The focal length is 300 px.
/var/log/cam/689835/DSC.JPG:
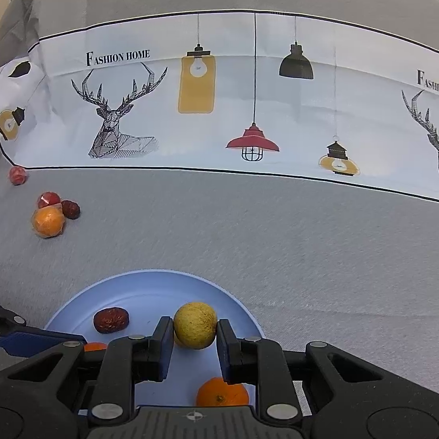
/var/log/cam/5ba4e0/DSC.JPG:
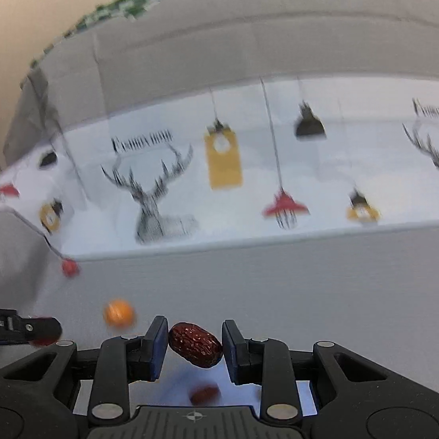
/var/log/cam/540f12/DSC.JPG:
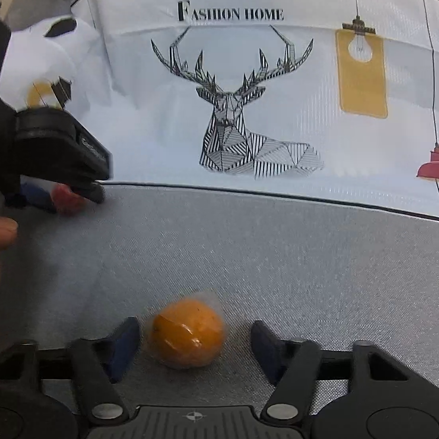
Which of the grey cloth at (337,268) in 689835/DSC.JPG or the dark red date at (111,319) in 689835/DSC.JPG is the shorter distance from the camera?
dark red date
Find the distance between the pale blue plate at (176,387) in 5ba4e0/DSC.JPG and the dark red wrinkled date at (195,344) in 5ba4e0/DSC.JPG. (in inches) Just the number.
7
